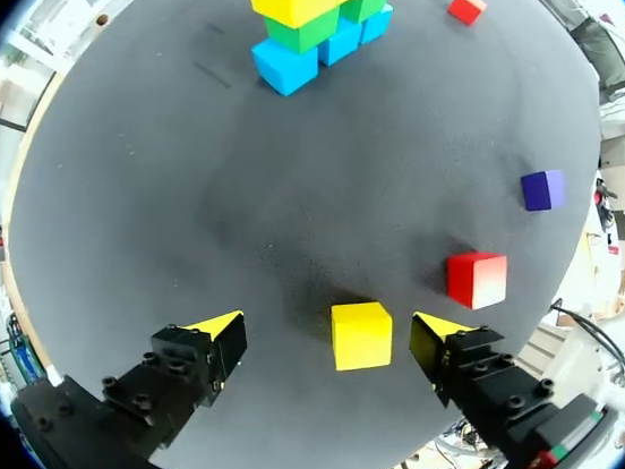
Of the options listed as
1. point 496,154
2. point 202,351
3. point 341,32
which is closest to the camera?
point 202,351

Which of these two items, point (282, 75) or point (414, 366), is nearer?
point (282, 75)

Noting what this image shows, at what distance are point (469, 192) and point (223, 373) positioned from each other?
0.180 m

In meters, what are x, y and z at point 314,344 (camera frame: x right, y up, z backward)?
(0.000, -0.072, -0.143)

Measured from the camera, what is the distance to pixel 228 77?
14.0 cm

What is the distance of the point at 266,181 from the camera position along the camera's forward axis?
141 millimetres

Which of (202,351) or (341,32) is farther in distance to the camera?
(341,32)

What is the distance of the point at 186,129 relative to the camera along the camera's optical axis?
0.464ft

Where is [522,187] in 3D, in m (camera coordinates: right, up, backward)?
(0.173, 0.038, -0.137)

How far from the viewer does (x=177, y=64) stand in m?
0.140

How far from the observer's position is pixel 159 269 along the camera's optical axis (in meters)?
0.143

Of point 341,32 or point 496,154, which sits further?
point 496,154

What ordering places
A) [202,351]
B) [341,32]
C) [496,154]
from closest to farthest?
[202,351], [341,32], [496,154]

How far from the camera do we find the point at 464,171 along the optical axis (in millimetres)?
139

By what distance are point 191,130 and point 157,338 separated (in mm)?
136

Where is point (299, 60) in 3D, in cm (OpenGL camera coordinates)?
(-0.9, 10.1, -11.2)

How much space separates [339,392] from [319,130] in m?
0.180

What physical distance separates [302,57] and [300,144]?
0.183 feet

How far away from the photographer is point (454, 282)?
133 millimetres

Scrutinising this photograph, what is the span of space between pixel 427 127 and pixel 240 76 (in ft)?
0.455

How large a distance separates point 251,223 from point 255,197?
16 mm

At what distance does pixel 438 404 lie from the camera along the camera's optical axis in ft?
0.471

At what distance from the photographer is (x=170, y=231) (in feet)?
0.468
